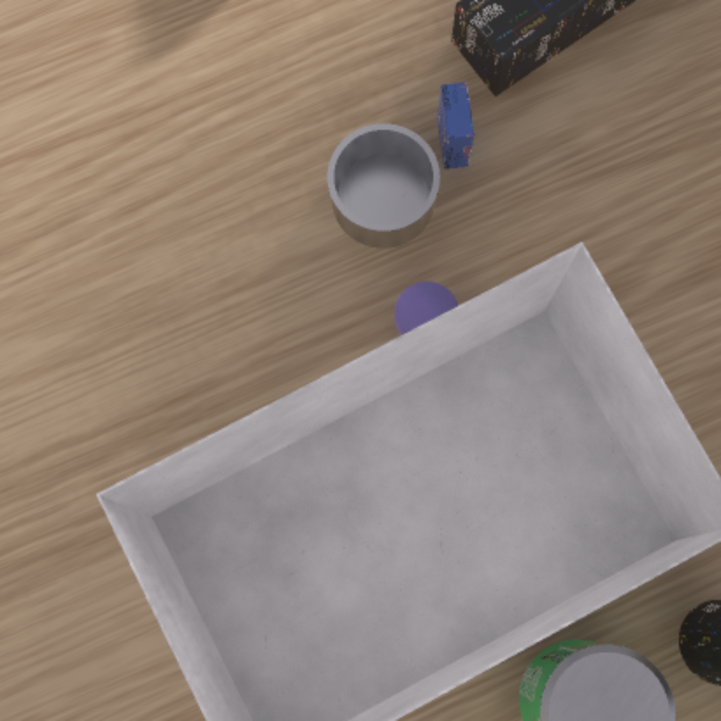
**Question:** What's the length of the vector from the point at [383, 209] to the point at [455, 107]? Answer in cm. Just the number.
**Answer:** 8.7

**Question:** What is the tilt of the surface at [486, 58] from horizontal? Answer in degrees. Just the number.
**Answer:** 89

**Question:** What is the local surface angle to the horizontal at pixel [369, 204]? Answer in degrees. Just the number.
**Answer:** 0

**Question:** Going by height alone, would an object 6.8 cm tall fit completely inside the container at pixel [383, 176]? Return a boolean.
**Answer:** False

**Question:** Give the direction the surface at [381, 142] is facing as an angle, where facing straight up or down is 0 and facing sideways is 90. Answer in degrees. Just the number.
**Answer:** 88

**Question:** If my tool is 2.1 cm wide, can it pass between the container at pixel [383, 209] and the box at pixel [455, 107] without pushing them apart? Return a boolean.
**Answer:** False

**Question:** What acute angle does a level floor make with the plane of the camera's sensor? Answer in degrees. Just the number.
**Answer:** 12

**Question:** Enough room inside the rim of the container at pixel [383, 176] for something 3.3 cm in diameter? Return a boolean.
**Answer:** True

